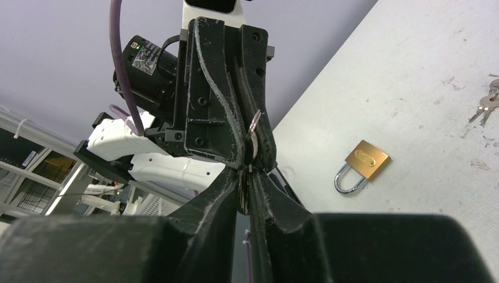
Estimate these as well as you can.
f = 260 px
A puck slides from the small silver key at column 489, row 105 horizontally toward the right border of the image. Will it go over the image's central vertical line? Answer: no
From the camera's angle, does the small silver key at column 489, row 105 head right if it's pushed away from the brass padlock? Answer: yes
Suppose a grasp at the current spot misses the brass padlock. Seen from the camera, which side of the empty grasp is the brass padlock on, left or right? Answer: right
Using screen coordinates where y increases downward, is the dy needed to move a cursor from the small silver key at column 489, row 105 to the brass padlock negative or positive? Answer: positive
